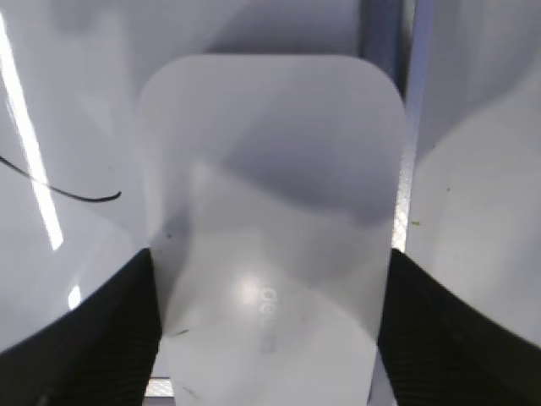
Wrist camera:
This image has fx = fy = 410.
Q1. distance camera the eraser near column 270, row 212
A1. Maybe 10.1 centimetres.

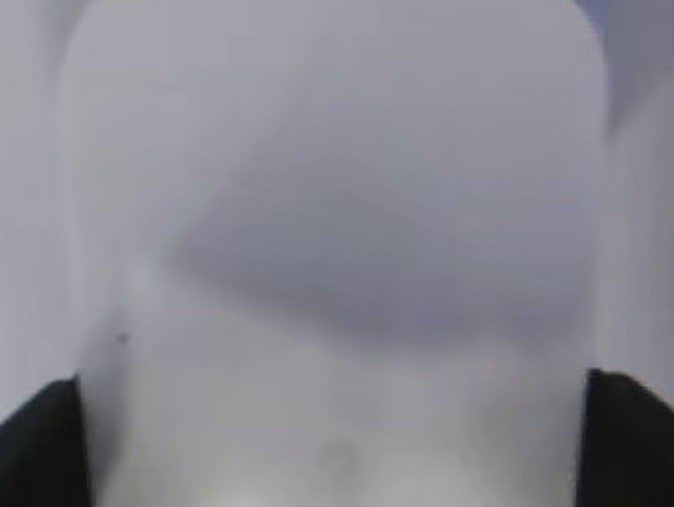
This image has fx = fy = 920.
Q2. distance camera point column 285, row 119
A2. Maybe 10.2 centimetres.

